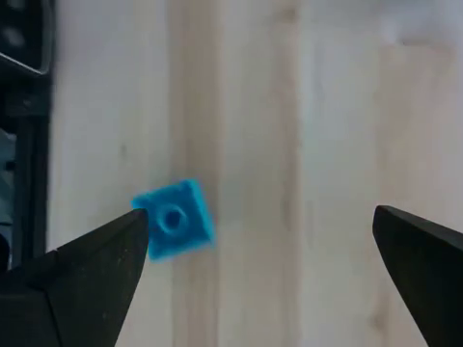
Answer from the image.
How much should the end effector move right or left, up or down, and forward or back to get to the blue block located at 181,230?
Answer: Left 3.9 cm / down 2.3 cm / forward 3.5 cm.
